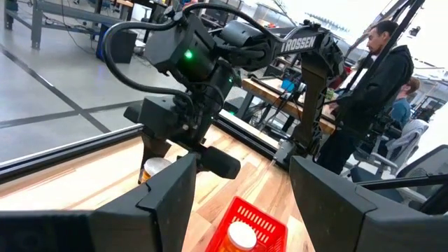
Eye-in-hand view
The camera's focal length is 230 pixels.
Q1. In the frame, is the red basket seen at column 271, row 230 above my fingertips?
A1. no

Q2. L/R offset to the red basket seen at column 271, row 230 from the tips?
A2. 74 millimetres right

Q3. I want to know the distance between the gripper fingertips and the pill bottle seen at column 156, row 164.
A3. 240 millimetres

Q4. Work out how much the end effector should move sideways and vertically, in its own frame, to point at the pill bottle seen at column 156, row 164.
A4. 109 millimetres left, 103 millimetres down

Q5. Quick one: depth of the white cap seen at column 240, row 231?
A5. 349 millimetres

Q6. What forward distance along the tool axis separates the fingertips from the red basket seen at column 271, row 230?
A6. 233 millimetres

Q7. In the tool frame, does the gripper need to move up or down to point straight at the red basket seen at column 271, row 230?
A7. down

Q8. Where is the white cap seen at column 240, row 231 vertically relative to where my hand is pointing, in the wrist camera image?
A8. 214 millimetres down

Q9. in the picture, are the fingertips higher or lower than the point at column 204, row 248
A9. higher

